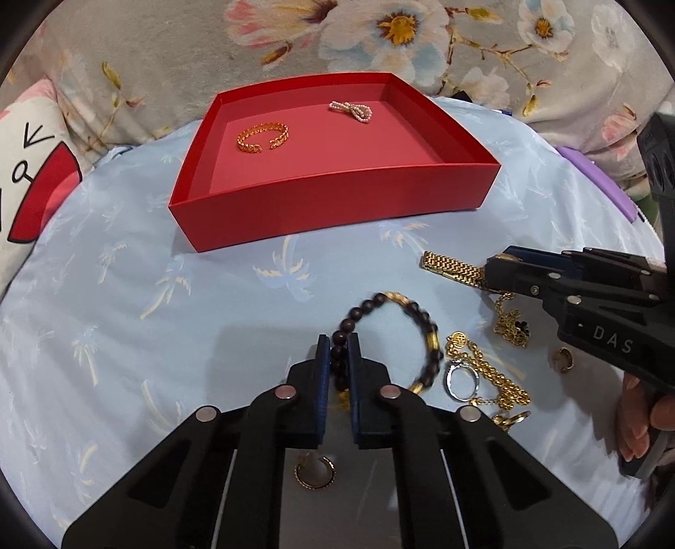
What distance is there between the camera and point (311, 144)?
0.812ft

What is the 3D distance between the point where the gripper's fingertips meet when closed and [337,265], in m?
0.052

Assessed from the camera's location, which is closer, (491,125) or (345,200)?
(345,200)

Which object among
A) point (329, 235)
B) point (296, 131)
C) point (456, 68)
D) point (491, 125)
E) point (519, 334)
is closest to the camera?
point (519, 334)

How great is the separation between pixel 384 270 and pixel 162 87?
0.453m

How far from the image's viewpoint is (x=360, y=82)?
0.941 ft

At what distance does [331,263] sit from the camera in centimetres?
16.5

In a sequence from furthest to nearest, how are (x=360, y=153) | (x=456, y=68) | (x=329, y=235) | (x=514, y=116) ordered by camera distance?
(x=514, y=116) → (x=456, y=68) → (x=360, y=153) → (x=329, y=235)

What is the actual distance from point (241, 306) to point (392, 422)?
108mm

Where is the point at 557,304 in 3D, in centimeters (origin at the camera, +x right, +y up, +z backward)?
(10.0, -1.4, -8.6)

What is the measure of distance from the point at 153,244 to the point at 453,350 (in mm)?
233

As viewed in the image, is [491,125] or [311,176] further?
[491,125]

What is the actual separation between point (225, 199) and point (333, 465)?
0.152 meters

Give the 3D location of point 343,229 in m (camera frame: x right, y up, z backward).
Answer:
(0.004, 0.032, -0.184)

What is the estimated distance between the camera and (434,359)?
121 millimetres

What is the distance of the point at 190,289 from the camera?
15.0 centimetres

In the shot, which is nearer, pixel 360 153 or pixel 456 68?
pixel 360 153

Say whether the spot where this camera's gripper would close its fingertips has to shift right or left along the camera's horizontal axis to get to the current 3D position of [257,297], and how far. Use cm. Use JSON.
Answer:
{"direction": "left", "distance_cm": 4.7}

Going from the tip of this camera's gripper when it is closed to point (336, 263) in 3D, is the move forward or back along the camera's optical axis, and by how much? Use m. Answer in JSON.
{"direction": "forward", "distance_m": 0.034}

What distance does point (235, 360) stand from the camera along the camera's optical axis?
4.83 inches

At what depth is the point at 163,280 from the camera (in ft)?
0.508

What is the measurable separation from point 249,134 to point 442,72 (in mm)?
366

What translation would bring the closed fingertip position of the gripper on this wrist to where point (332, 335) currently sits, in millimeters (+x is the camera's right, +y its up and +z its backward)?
(-2, 3, -1)

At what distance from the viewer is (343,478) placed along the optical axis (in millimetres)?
87

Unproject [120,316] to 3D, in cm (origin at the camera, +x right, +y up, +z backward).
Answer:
(-15.3, -3.0, -13.4)

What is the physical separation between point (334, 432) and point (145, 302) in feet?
0.482

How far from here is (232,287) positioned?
0.152 metres
